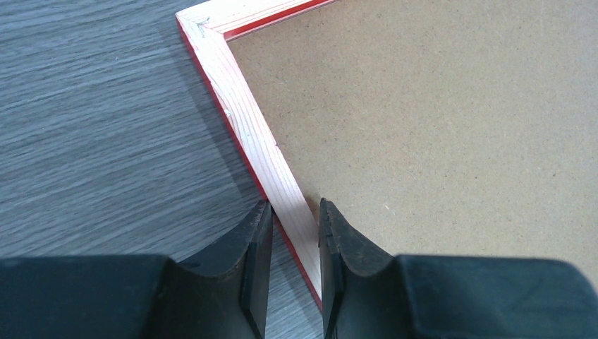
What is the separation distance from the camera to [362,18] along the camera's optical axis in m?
0.17

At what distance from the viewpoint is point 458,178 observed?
0.583 ft

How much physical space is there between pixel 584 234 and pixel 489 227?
0.260 feet

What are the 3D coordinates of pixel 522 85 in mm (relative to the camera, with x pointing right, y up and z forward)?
(144, 56, 194)

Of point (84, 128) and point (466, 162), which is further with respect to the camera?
point (466, 162)

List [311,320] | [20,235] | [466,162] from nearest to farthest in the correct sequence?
[20,235], [311,320], [466,162]

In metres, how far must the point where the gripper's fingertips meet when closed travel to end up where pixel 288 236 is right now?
0.01

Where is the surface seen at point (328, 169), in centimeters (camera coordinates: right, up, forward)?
(1.5, 0.1, 15.8)

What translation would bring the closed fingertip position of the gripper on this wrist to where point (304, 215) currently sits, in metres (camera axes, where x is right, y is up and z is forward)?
(0.006, -0.004, 0.001)

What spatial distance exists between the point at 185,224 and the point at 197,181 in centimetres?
2.1

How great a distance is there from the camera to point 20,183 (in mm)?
127

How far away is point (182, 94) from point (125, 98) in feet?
0.08

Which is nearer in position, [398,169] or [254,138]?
[254,138]

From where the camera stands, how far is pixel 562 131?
0.20m

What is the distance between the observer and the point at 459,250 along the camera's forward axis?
0.574 feet

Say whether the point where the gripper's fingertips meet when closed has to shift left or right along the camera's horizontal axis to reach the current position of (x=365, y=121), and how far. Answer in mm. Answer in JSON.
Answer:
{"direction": "right", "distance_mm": 39}

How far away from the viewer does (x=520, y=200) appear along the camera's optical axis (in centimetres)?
18.8

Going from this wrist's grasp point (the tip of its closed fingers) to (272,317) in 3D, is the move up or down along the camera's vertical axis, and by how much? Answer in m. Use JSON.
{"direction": "down", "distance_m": 0.056}

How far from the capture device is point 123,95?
139 mm

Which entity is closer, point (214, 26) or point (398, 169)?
point (214, 26)

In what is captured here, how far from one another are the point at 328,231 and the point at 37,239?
12.4 centimetres

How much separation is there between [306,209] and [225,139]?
0.05 metres

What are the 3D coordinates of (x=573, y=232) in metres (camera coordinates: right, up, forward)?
(0.182, -0.040, 0.199)

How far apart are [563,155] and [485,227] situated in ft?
0.26

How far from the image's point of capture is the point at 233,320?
6.3cm

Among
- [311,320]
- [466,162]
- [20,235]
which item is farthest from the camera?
[466,162]

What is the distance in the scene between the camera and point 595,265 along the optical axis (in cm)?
20.2
